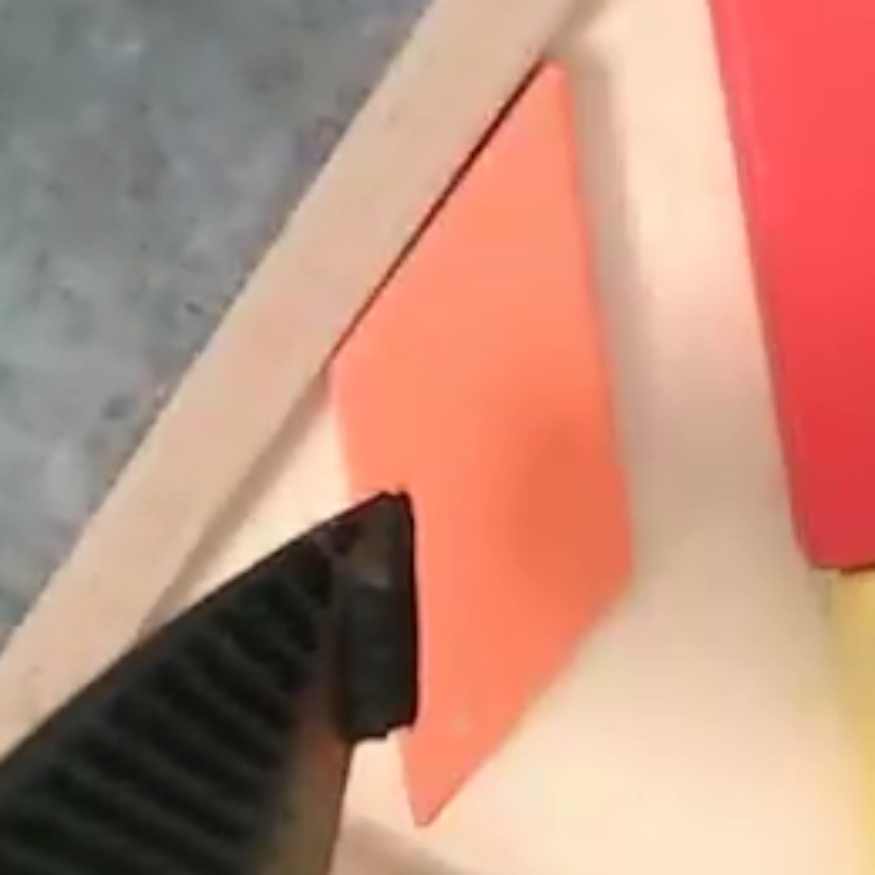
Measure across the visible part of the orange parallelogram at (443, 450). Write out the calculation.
Physical size: about 2.6 cm
Opposite edges: (343, 464), (613, 427)
Apparent size = sqrt((613 - 343)^2 + (464 - 427)^2) = 273 px
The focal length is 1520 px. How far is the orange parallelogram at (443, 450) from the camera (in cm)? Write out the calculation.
Depth = focal length * physical size / apparent size = 1520 * 2.6 / 273 = 14.5 cm
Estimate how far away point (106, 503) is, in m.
0.154
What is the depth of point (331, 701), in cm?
10.7
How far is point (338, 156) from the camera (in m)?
0.139
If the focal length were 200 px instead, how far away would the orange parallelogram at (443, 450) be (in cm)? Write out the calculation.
Depth = focal length * physical size / apparent size = 200 * 2.6 / 273 = 1.9 cm
